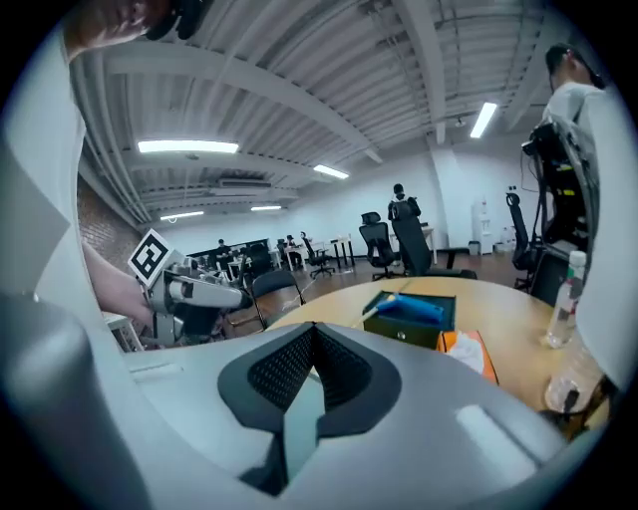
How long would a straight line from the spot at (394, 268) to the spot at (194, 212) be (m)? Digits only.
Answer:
5.51
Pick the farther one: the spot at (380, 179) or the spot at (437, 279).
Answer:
spot at (380, 179)
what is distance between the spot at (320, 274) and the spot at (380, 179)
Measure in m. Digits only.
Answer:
3.15
